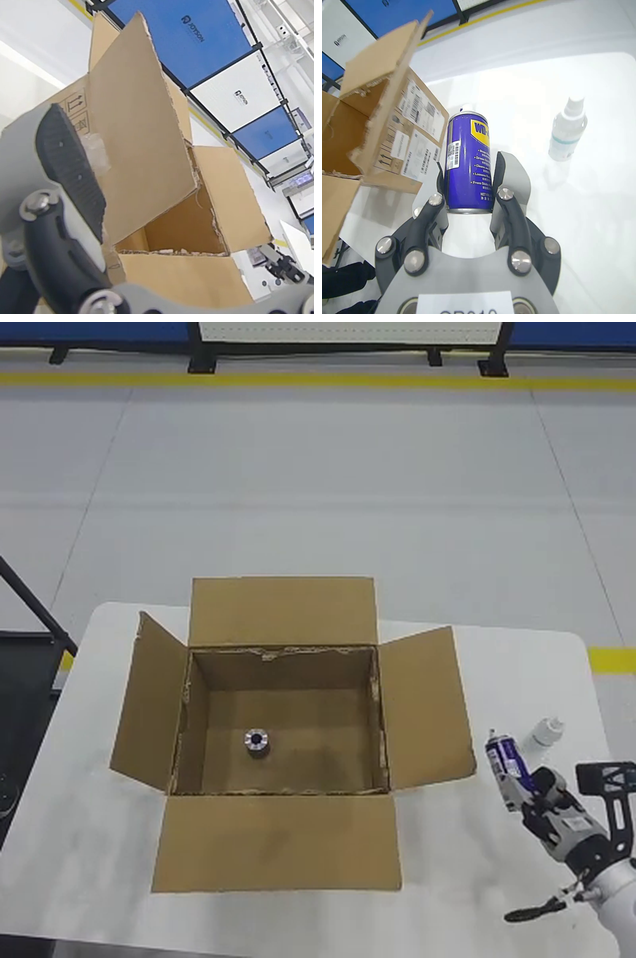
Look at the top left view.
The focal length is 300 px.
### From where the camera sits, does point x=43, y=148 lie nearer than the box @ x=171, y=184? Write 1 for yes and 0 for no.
1

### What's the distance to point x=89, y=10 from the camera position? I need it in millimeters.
2543 mm.

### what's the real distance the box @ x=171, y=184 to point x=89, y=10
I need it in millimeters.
2681 mm.

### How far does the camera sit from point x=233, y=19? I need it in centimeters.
283.2 cm.

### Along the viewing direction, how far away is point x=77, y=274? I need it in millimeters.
79 mm.

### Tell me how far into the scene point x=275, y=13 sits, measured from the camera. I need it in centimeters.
648.2 cm.

